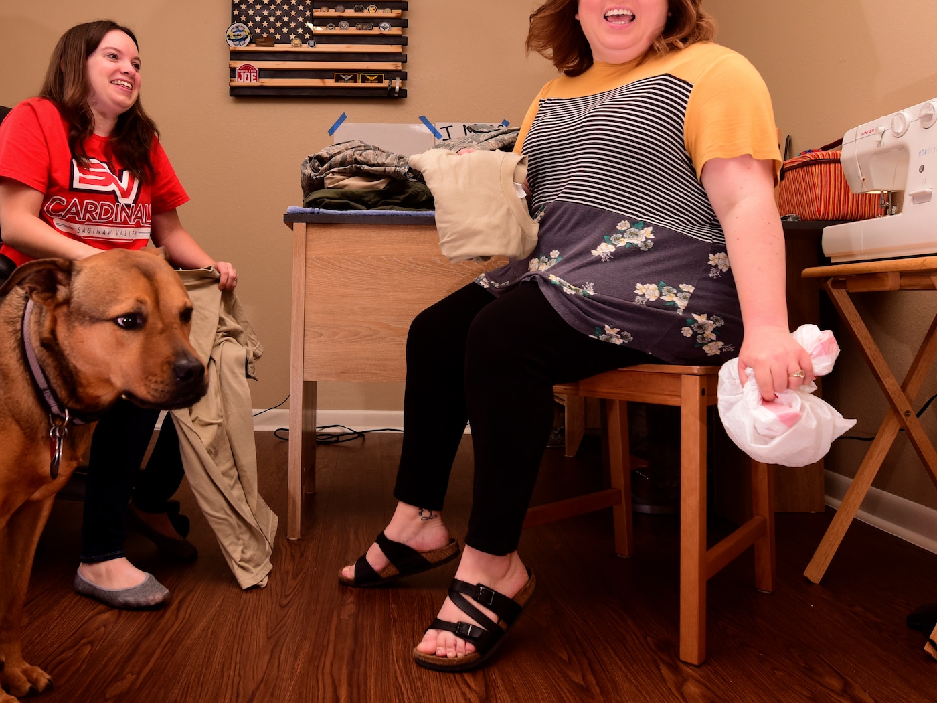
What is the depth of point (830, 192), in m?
1.861
